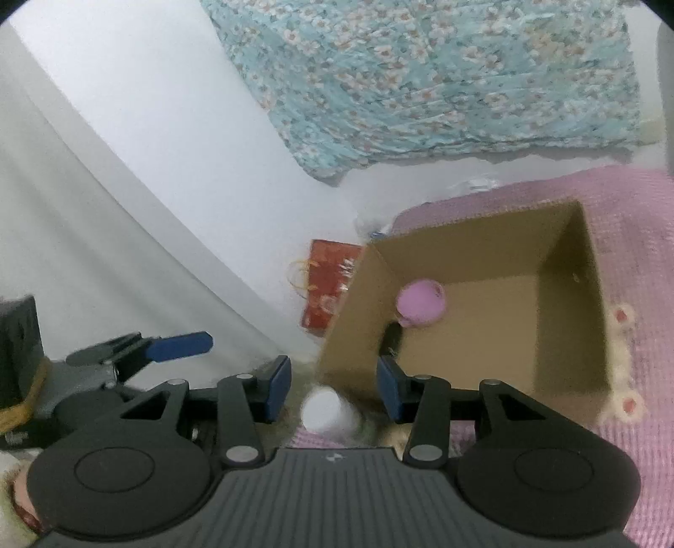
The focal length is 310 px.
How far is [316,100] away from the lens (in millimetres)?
928

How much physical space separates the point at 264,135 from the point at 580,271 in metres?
1.032

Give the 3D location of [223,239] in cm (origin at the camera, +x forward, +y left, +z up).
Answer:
(87.1, 32.5, 14.3)

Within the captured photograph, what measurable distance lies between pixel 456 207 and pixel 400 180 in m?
0.611

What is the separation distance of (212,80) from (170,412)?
1121 mm

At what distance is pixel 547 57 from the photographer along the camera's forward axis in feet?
1.673

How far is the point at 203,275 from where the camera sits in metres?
1.008

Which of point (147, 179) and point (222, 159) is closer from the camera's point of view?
point (147, 179)

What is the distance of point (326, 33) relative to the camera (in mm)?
703

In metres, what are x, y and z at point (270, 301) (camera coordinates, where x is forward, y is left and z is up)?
(0.979, 0.203, -0.040)

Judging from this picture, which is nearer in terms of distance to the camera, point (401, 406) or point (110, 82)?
point (401, 406)

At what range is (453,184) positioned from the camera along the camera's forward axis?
101.3cm

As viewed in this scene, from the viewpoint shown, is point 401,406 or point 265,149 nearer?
point 401,406

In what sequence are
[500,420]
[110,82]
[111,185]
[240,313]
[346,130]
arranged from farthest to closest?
[240,313] → [346,130] → [111,185] → [110,82] → [500,420]

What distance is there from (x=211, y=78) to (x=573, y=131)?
1.149 meters

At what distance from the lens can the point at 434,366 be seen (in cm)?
37.8

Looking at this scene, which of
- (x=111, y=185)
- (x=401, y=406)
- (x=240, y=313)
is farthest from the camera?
(x=240, y=313)

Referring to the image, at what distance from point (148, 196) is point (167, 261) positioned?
0.346 meters

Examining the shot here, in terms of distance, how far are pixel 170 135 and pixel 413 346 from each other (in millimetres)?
842

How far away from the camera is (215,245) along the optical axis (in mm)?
851

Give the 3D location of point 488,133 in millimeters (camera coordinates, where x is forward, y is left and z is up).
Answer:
(787, -464, 466)

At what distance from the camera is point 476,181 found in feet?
3.165

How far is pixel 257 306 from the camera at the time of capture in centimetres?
103.0
